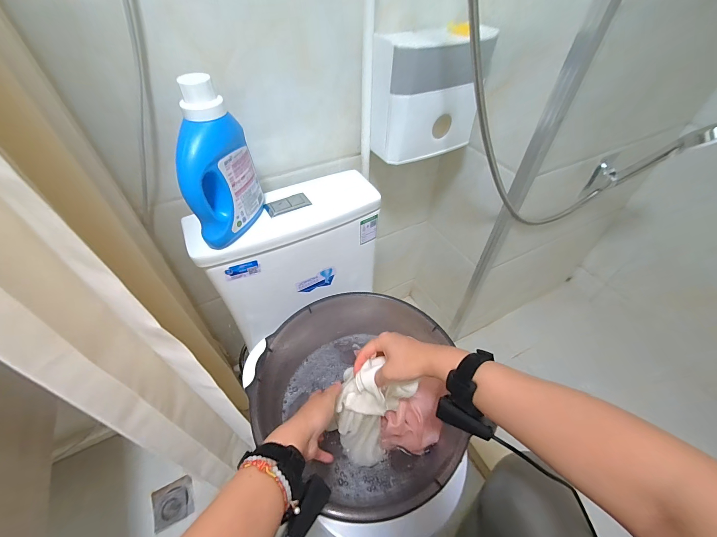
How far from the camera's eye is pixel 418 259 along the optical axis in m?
1.188

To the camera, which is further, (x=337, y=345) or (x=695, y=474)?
(x=337, y=345)

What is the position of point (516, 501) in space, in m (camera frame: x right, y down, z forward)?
(0.237, 0.351, 0.464)

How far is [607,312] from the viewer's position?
1272mm

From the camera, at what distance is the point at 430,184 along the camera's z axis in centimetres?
96.3

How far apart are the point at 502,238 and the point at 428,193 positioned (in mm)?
272

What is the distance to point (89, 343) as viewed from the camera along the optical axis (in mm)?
297

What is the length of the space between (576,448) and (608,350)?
133.7 cm

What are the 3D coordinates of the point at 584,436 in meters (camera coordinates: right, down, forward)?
(0.188, 0.140, 0.257)

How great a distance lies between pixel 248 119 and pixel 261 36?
0.134 m

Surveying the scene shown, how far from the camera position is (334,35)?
0.552 meters

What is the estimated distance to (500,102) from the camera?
71.1 centimetres

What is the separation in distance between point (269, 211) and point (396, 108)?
31.1 centimetres

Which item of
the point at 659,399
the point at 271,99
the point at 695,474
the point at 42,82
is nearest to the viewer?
the point at 695,474

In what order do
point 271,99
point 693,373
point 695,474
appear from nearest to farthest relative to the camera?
1. point 695,474
2. point 271,99
3. point 693,373

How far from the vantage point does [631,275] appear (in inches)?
49.53

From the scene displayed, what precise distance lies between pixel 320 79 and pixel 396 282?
31.76 inches

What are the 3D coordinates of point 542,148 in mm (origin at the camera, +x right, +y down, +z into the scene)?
(388, -253, 650)

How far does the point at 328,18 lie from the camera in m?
0.532

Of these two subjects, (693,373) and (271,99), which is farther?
(693,373)

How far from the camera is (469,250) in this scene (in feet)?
3.046

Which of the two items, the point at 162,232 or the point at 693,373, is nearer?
the point at 162,232

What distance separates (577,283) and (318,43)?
1.365 m
